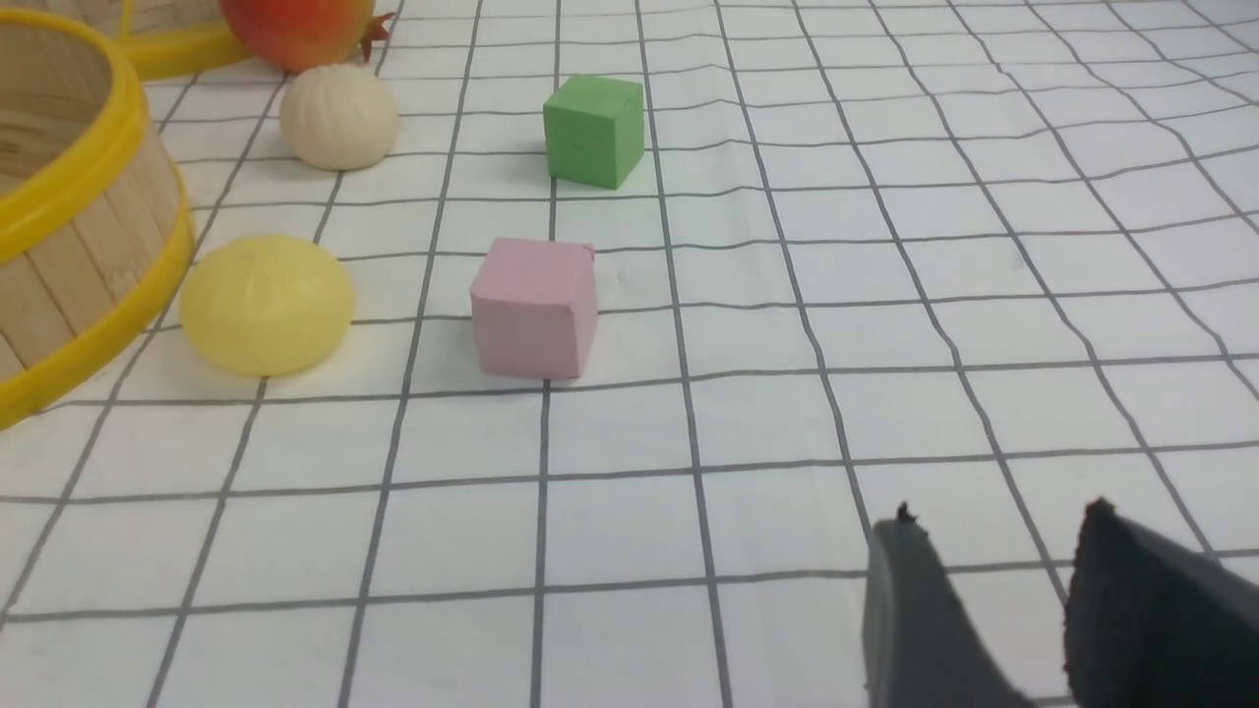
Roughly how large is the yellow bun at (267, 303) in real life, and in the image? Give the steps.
Physical size ≈ 4.7 cm
Endpoints: (267, 235), (267, 375)
Size in the image = 375 - 235 = 140 px
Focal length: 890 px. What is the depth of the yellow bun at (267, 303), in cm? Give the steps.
Depth = focal length × physical size / size in the image = 890 × 4.7 / 140 = 29.9 cm
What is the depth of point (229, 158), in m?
0.418
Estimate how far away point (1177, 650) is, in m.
0.094
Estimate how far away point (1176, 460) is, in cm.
27.3
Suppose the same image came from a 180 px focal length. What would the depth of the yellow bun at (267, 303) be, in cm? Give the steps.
Depth = focal length × physical size / size in the image = 180 × 4.7 / 140 = 6.0 cm
